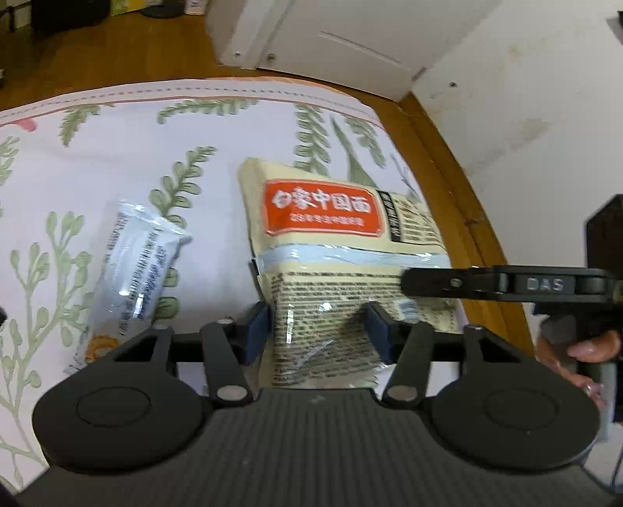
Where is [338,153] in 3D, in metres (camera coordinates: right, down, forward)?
(0.022, -0.082, 0.260)

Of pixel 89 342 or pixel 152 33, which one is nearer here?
pixel 89 342

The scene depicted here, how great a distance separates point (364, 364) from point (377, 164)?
0.703ft

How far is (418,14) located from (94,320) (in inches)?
54.54

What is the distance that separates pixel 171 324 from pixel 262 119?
0.600 ft

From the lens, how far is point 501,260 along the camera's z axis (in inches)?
46.42

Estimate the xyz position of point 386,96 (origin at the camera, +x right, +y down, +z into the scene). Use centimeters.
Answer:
(38.8, -79.1, 141.4)

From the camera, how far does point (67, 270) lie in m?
0.121

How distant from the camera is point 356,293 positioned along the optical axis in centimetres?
15.7

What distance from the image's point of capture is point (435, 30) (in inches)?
39.08

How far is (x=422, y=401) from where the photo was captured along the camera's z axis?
58 millimetres

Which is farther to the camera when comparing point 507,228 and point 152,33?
point 507,228

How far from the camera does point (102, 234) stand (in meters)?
0.140

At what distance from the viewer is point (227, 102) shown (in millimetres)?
232

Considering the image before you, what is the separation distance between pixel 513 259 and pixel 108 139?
1460 mm

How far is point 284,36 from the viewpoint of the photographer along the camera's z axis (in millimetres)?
880

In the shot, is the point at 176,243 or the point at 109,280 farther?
the point at 176,243
